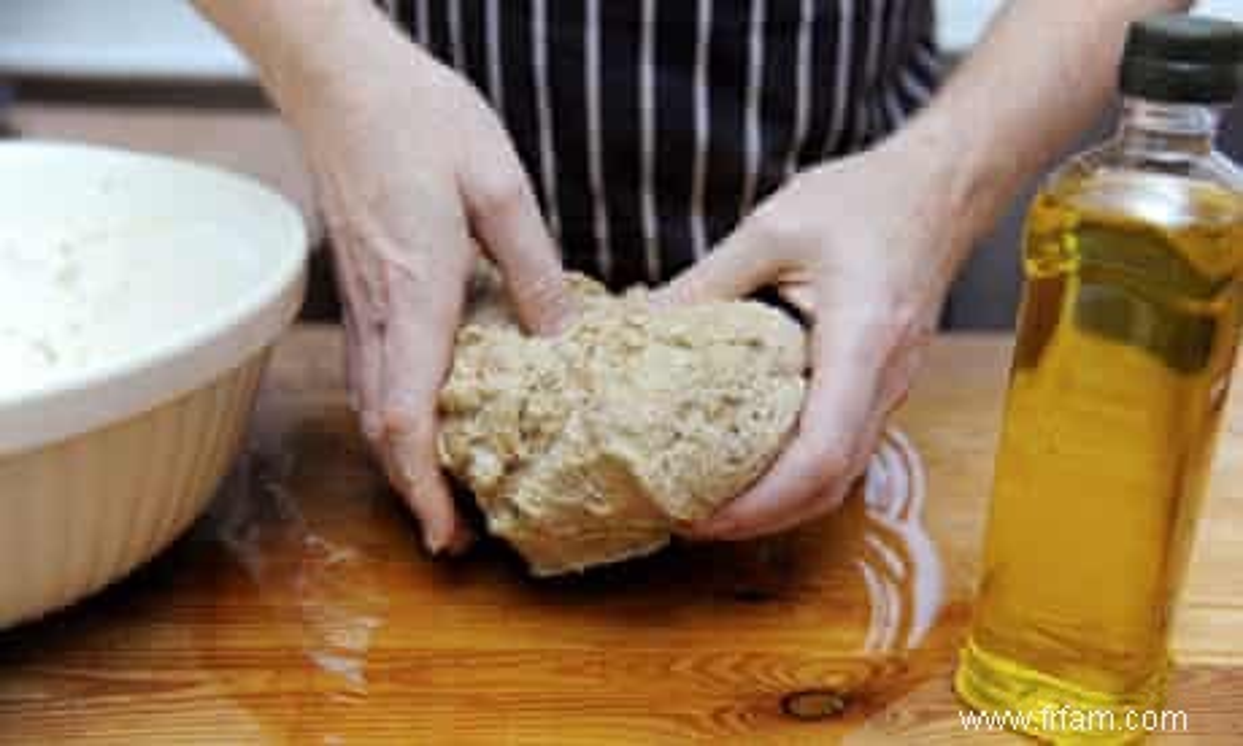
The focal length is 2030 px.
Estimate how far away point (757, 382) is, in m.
0.683
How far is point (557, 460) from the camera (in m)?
0.679
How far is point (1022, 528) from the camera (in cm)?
63.6
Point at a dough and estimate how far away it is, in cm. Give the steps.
Location: (614, 420)
Edge pixels: (441, 460), (803, 377)
Span in pixels = sqrt((803 - 441)^2 + (460 - 377)^2) = 371 px
True span: about 12.5 cm
Depth = focal length * true span / span in pixels = 2030 * 12.5 / 371 = 68.4 cm
